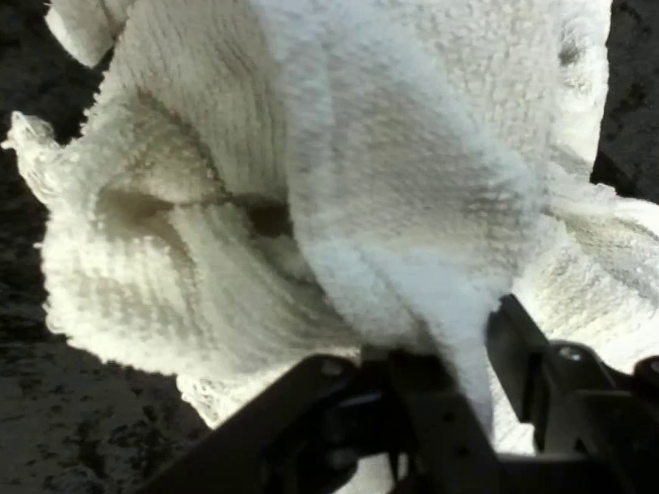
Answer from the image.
From the camera, how far is the towel near [394, 175]? A rough figure will do.
Answer:
about 5 in
From the camera, how far is the surface at [314, 375]? A rough figure will do.
Answer:
about 5 in
From the camera, how far is the surface at [249, 237]? A rough figure will do.
Answer:
about 6 in
